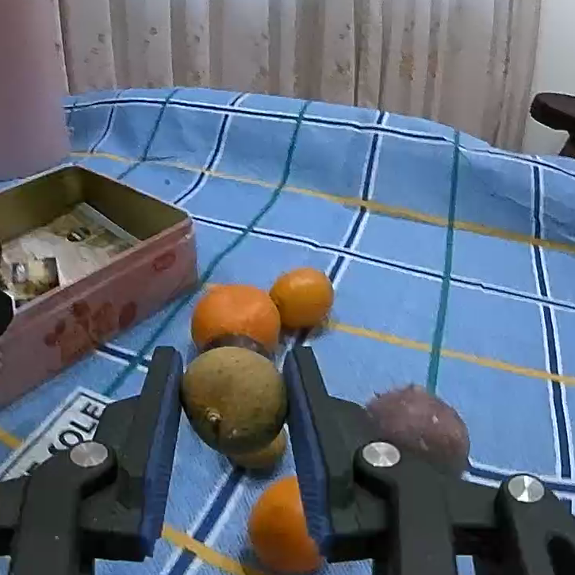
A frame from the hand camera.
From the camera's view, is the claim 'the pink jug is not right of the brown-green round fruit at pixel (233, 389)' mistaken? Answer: no
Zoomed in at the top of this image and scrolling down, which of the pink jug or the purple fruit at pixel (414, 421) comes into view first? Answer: the pink jug
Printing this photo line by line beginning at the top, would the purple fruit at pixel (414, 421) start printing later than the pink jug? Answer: yes
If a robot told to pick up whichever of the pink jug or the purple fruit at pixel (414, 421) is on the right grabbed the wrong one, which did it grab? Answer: the pink jug
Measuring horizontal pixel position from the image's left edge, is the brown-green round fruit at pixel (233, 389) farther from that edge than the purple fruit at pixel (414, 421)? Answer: no
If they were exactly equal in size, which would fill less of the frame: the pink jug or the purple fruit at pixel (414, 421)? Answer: the pink jug
